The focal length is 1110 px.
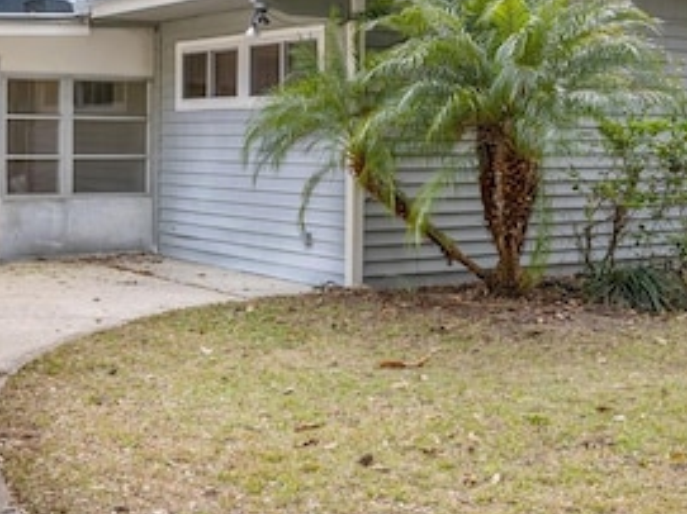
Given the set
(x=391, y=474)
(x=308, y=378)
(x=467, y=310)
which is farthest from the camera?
(x=467, y=310)

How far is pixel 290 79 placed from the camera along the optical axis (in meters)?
8.61

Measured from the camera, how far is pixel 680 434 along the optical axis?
16.0 feet

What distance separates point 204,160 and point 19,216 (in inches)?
75.4

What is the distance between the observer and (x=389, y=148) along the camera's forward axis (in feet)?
25.1

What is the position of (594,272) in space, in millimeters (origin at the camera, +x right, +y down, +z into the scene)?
(1882, 104, 8457)

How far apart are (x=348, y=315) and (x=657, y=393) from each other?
2579 millimetres

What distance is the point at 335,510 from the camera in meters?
3.88

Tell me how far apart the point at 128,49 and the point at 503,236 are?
4791mm

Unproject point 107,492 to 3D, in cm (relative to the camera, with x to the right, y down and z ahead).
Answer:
(-85, 85, 406)

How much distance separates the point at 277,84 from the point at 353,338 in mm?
3218

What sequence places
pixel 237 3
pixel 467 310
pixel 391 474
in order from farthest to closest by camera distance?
pixel 237 3
pixel 467 310
pixel 391 474

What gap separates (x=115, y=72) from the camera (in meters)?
10.9

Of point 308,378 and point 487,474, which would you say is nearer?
point 487,474

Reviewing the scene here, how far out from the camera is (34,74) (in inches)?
414

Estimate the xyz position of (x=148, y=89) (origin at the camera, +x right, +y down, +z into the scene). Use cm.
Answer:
(-200, -171, 1116)

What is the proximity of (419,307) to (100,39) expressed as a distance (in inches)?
189

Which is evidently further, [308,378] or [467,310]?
[467,310]

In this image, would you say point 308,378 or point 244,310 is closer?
point 308,378

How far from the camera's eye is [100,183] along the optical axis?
436 inches

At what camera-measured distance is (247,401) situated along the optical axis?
5.35 meters

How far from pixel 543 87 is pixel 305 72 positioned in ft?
6.24

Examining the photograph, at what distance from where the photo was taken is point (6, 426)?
4942 millimetres
